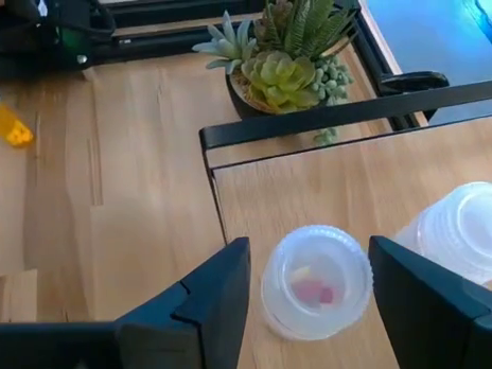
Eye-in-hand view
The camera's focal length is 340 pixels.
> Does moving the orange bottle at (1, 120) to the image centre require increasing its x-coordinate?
yes
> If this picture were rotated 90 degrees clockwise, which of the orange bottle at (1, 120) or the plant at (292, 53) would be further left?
the orange bottle
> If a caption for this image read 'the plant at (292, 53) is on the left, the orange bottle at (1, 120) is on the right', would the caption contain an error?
yes
